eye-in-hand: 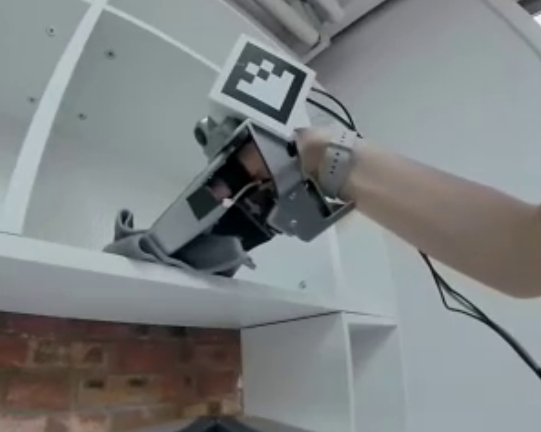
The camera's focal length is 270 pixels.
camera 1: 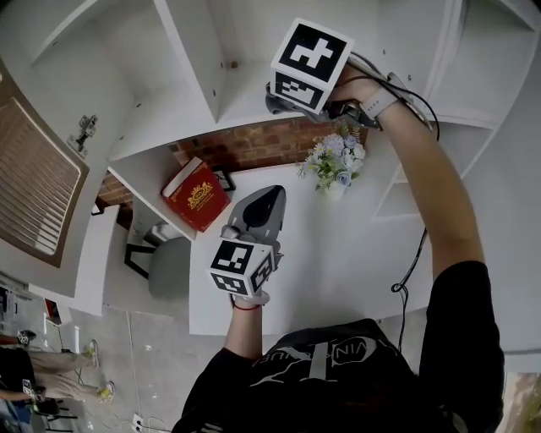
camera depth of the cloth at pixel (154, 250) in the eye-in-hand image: 195 mm
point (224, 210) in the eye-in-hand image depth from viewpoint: 211 mm
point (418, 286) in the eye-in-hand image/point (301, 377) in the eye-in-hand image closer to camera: point (301, 377) in the eye-in-hand image
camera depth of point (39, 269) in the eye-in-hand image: 140 mm
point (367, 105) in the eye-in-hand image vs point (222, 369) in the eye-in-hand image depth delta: 736 mm
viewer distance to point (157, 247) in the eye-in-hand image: 198 mm
